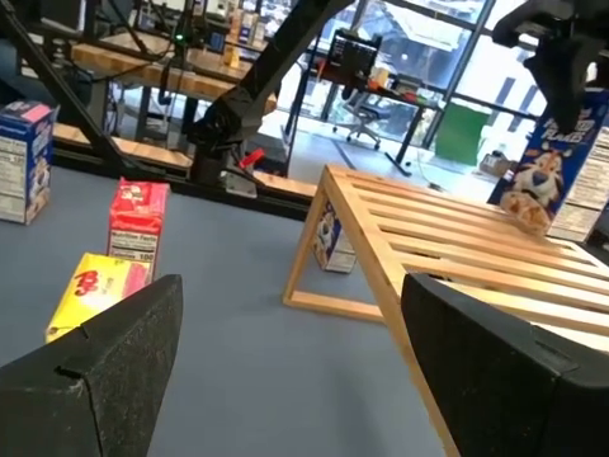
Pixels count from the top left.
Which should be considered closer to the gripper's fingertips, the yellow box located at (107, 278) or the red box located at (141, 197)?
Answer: yellow box
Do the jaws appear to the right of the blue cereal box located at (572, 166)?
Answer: no
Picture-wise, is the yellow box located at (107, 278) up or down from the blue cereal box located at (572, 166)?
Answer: down
